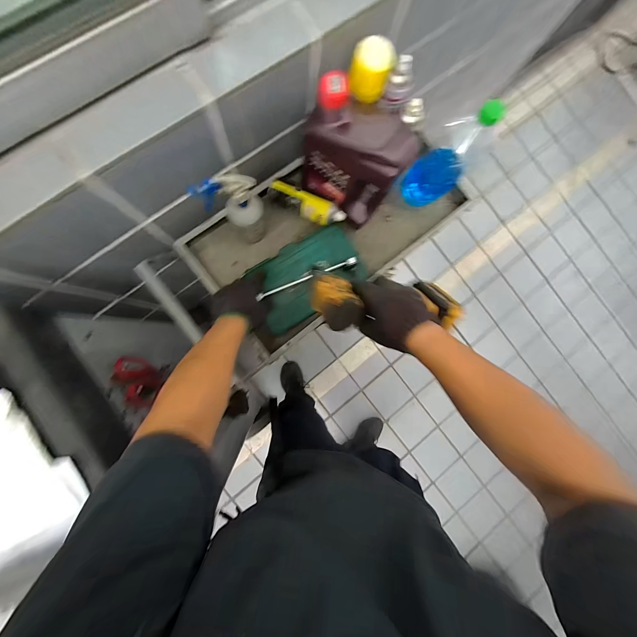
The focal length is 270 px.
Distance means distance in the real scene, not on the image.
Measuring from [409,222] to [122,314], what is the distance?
0.895 m

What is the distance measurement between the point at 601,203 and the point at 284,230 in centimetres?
219.0

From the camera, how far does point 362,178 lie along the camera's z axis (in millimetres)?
520

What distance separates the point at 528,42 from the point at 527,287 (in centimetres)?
111.6

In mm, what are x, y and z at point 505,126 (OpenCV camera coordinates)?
(1125, -1150, 1608)

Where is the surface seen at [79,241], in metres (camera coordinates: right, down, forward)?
(-0.467, -0.150, 0.524)

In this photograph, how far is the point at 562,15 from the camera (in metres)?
1.036

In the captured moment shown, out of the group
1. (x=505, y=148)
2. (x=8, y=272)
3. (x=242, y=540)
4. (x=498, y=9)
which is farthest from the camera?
(x=505, y=148)

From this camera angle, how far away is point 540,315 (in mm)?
1614

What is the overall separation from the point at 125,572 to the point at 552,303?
2.048 metres

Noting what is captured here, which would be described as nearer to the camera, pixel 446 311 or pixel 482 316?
pixel 446 311

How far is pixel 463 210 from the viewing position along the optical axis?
727 mm

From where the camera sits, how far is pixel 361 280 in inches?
25.38

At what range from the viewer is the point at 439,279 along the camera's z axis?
1485mm

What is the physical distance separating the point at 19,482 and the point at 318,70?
89.3 centimetres

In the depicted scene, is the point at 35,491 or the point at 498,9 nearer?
the point at 35,491

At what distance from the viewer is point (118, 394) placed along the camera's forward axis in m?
0.527

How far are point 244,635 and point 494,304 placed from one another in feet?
5.665

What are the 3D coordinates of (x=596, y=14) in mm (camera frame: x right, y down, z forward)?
(1505, -1649, 1452)

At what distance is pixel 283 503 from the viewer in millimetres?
339

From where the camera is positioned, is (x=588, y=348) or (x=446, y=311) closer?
(x=446, y=311)

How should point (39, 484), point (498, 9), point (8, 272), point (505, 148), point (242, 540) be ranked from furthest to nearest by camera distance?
point (505, 148), point (498, 9), point (39, 484), point (8, 272), point (242, 540)

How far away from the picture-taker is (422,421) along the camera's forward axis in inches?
55.24
